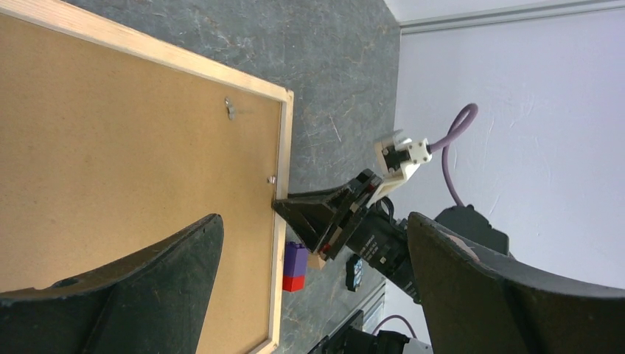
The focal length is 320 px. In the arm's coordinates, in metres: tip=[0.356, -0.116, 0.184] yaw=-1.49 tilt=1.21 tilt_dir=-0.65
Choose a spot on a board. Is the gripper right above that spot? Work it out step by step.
Board: at (131, 158)
Going straight down, the gripper lands at: (114, 192)
Gap right in the picture ~ 0.014 m
Gap up in the picture ~ 0.024 m
Picture right, in the arm's axes = (cos(yaw), sin(yaw)) = (cos(-1.49), sin(-1.49)) = (0.081, -0.997)
Picture up, in the arm's axes = (-sin(yaw), cos(yaw)) = (0.997, 0.081)
Move = gap right * picture right + gap up * picture up = 0.014 * (0.081, -0.997) + 0.024 * (0.997, 0.081) = (0.025, -0.012) m
Target = tip + move = (0.356, -0.116) + (0.025, -0.012) = (0.381, -0.128) m
Length of the move = sqrt(0.025**2 + (-0.012)**2) = 0.028 m
Lined up (within 0.02 m)? 0.028 >= 0.02, so no
